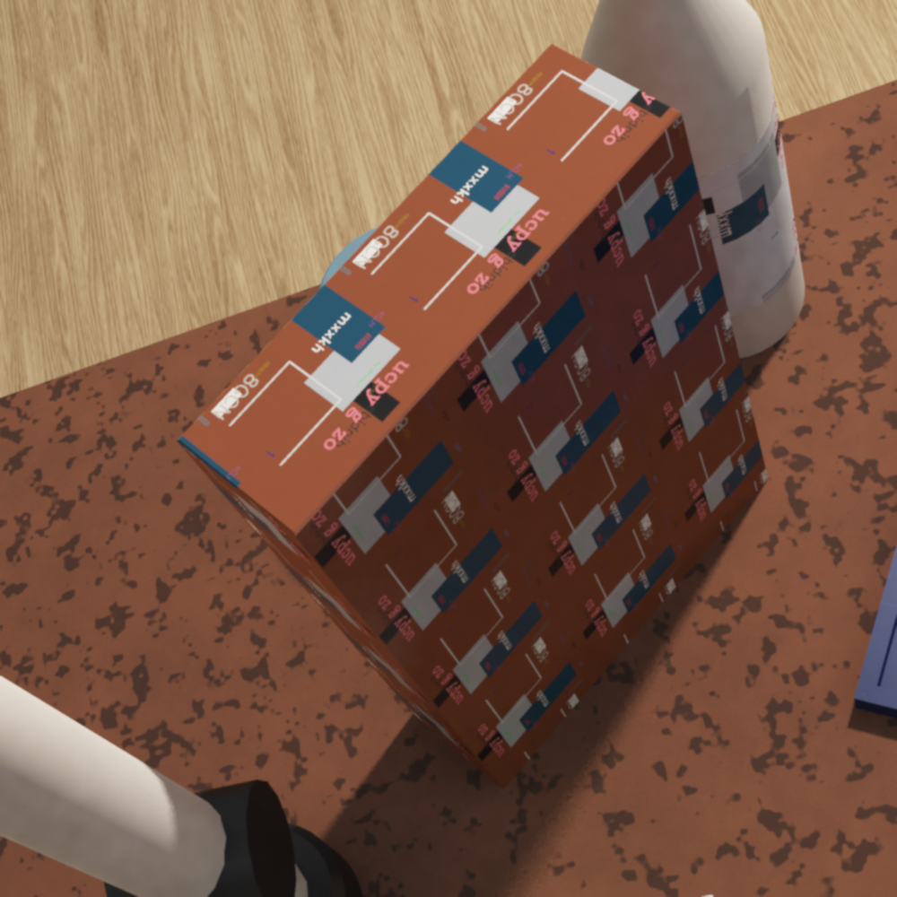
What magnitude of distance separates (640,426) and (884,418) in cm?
18.3

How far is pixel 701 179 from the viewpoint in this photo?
71.2 cm

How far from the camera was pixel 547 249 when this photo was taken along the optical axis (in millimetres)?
557

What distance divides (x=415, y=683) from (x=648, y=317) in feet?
0.536

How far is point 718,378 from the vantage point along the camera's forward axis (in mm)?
703

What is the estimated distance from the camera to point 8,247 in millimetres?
1861

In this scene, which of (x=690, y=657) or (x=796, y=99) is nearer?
(x=690, y=657)

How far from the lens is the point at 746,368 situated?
83.4 cm

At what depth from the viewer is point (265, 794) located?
682 millimetres

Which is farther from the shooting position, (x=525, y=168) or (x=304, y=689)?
(x=304, y=689)

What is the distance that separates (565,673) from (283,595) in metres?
0.166

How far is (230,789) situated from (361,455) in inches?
7.72

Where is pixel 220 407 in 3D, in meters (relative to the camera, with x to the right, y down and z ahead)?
(-0.075, -0.013, 0.563)

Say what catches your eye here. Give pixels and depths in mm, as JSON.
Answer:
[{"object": "box", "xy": [504, 413], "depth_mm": 589}]

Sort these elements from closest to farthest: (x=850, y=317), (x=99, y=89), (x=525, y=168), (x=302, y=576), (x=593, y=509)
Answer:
(x=525, y=168)
(x=302, y=576)
(x=593, y=509)
(x=850, y=317)
(x=99, y=89)

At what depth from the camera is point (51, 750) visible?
525mm

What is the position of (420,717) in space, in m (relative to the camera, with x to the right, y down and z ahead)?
(-0.013, 0.123, 0.780)

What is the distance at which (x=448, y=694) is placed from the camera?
26.51 inches
